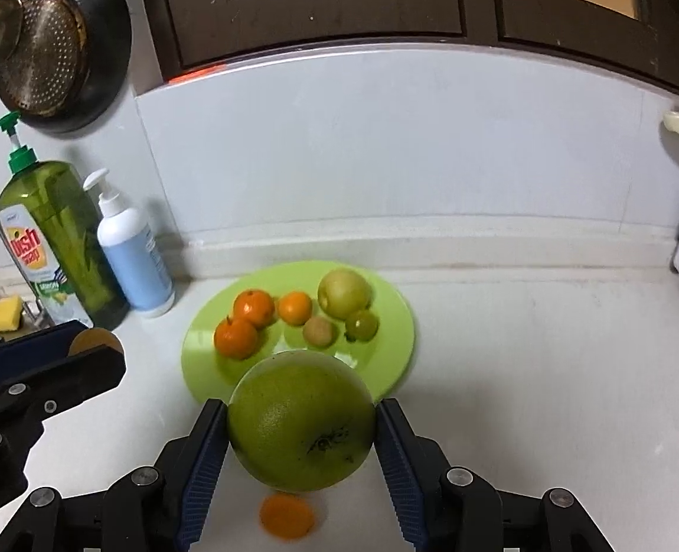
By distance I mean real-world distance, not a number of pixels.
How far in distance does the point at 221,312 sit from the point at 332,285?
126 millimetres

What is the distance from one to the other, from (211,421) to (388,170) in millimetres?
336

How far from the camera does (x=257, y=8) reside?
0.331m

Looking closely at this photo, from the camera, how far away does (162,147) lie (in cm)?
36.7

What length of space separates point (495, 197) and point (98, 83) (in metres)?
0.458

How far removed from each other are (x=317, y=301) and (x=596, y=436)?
293mm

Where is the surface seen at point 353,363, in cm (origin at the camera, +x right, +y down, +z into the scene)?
(1.3, 7.7, 31.6)

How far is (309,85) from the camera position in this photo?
329 millimetres

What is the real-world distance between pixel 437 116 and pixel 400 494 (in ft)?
1.150

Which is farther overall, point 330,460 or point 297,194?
point 297,194

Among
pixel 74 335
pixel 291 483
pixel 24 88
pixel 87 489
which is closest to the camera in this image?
pixel 291 483

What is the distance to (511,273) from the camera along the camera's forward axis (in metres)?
0.409

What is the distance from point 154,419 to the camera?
281 millimetres

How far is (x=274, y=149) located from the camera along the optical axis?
0.371 metres

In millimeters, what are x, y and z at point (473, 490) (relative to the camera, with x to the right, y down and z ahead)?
(32, 47, 68)

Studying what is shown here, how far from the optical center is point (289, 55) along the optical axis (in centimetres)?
33.4

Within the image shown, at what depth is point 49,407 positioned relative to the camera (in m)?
0.088

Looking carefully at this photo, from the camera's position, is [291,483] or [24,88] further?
[24,88]

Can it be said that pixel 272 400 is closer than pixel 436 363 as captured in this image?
Yes

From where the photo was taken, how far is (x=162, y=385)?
31.5 centimetres

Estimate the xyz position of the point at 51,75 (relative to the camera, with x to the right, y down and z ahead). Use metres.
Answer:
(-0.302, -0.233, 0.259)

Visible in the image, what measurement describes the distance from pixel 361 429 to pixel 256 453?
33 millimetres

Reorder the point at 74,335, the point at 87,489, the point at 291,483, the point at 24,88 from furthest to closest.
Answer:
1. the point at 24,88
2. the point at 87,489
3. the point at 74,335
4. the point at 291,483
